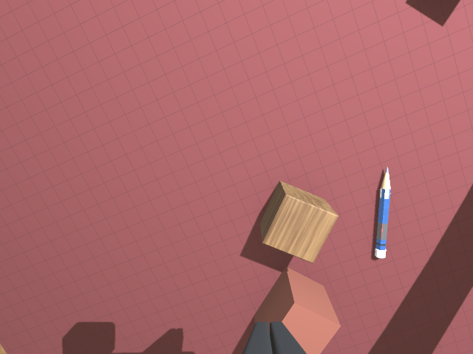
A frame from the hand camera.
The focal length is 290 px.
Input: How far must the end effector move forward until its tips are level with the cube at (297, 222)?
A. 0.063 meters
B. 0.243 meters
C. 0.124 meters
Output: C
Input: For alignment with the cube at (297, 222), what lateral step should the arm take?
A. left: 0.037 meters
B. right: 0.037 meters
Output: B
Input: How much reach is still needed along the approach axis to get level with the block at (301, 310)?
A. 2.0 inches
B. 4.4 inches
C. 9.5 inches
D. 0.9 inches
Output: B
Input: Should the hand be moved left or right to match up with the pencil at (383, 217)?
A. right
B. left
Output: A
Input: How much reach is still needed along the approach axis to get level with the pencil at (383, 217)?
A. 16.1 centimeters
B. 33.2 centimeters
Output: A
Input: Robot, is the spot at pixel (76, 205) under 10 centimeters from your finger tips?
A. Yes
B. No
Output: B
